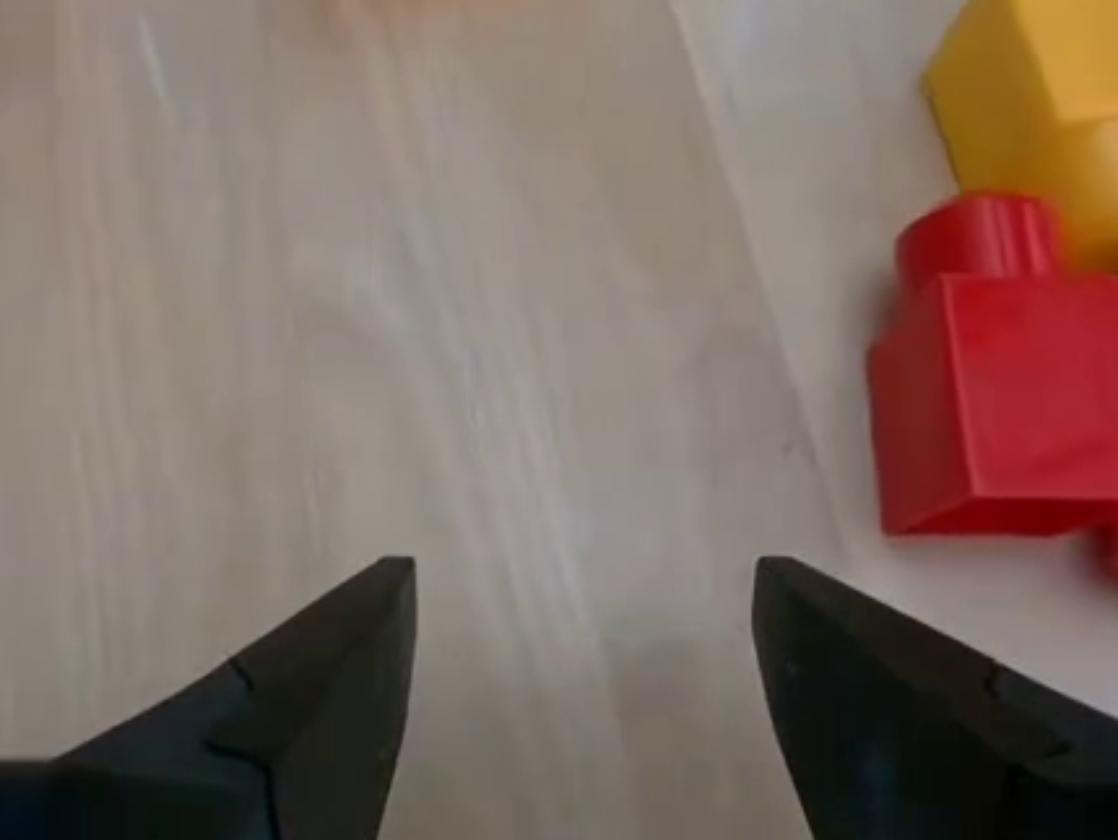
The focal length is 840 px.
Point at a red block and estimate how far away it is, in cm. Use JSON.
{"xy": [1017, 443], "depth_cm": 12.7}
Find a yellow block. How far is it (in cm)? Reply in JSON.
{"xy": [1077, 76], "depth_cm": 14.5}
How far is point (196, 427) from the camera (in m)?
0.17
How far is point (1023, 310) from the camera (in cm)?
13.3
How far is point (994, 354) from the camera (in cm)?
13.1
